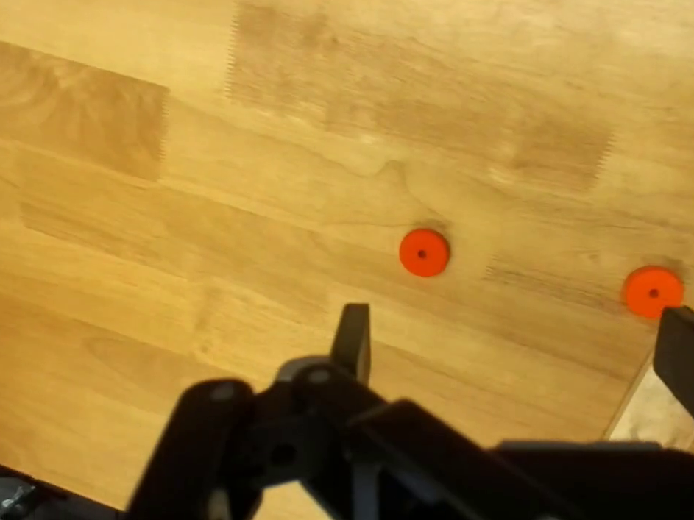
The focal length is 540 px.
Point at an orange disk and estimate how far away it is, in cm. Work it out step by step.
Pixel: (424, 248)
Opposite edges: (399, 253), (449, 253)
Span in the image = 449 - 399 = 50 px
Actual span ~ 3.7 cm
Distance from the camera = focal length * actual span / span in the image = 540 * 3.7 / 50 = 40.0 cm
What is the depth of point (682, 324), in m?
0.145
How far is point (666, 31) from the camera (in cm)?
32.5
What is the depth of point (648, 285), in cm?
36.9
